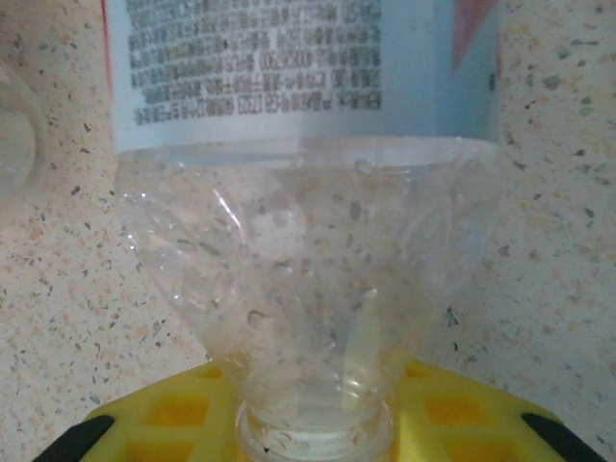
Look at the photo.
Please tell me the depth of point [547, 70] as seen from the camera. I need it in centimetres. Point [547, 70] sits about 9 centimetres away.
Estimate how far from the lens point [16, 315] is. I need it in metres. Point [16, 315] sits about 0.14 metres away.
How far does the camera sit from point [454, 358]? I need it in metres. Roughly 0.11 metres from the viewpoint.
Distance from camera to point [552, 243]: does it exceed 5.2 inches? No.
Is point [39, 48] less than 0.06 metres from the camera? No.
